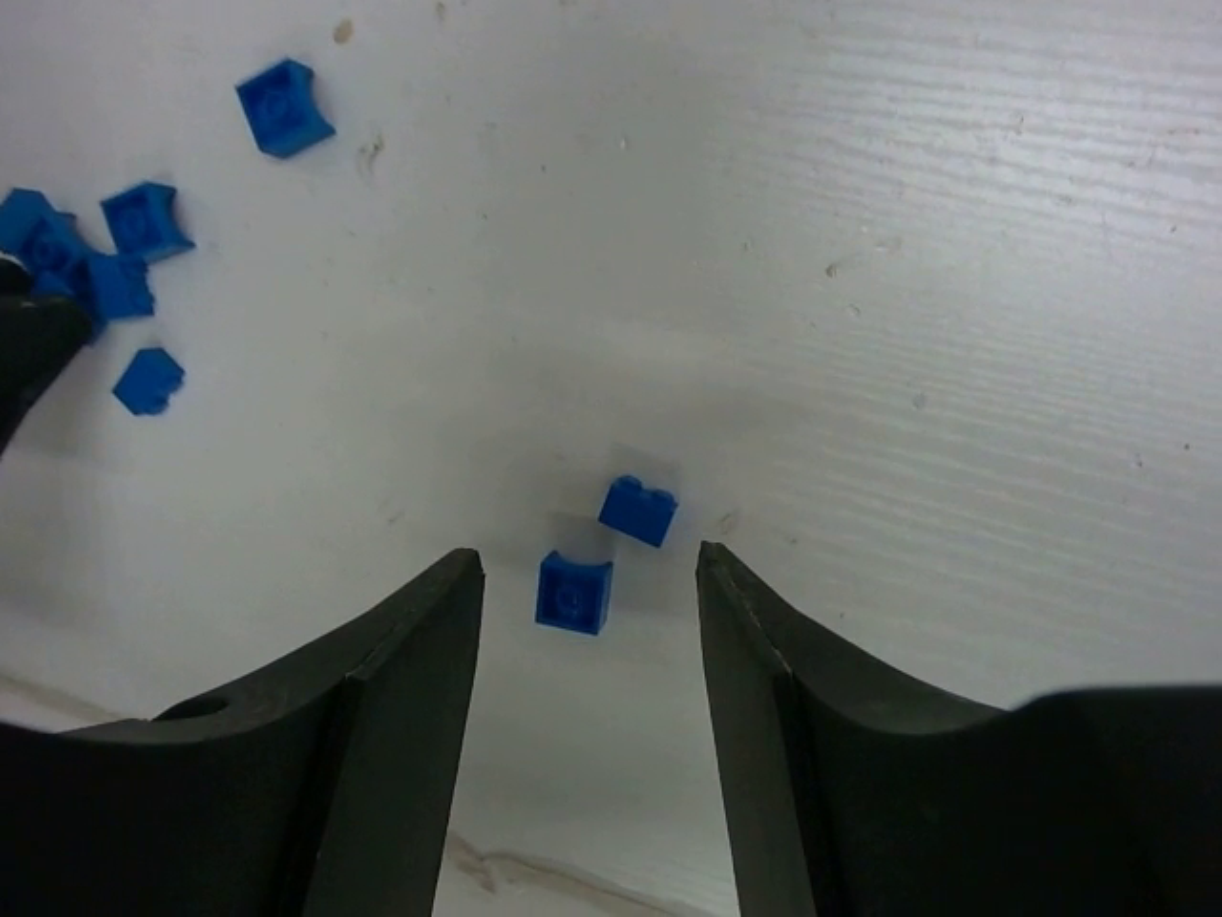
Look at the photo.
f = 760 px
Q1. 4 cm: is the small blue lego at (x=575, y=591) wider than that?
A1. No

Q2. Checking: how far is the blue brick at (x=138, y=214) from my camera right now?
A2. Approx. 18.4 cm

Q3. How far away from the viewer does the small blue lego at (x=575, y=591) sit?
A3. Approx. 17.8 cm

